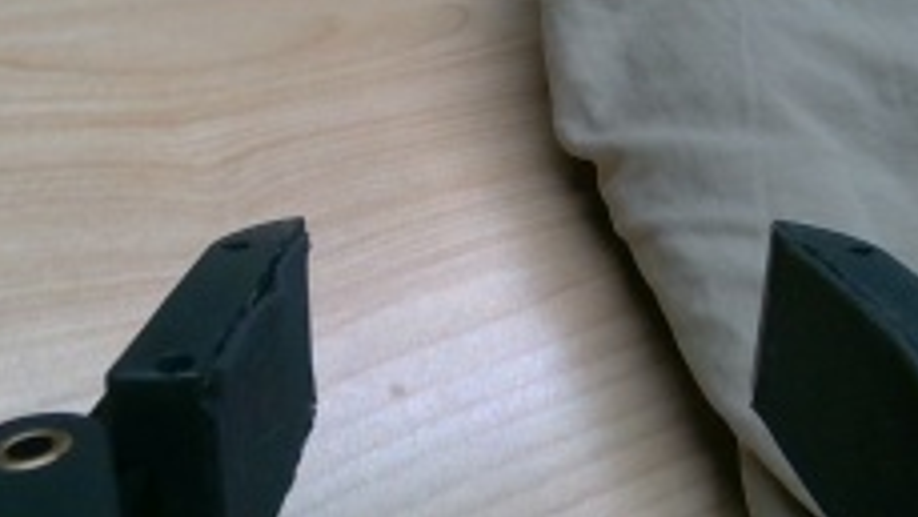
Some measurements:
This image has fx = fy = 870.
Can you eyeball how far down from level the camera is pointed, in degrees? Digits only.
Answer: 50
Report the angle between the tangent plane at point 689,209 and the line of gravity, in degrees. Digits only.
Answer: 54
